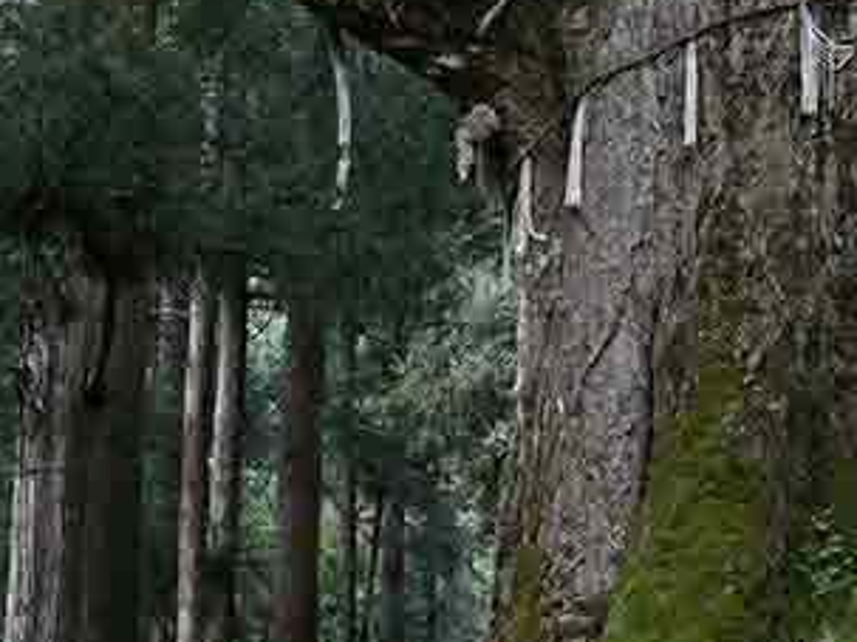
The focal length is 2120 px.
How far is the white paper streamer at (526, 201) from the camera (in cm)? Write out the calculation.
Opposite edges: (526, 155), (523, 259)
Actual size ≈ 32.0 cm
Size in pixels = √((526 − 523)² + (259 − 155)²) = 104 px
Depth = focal length × actual size / size in pixels = 2120 × 32.0 / 104 = 652.3 cm
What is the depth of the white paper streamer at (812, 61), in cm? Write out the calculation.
Opposite edges: (811, 7), (811, 116)
Actual size ≈ 30.9 cm
Size in pixels = 116 − 7 = 109 px
Depth = focal length × actual size / size in pixels = 2120 × 30.9 / 109 = 601.0 cm
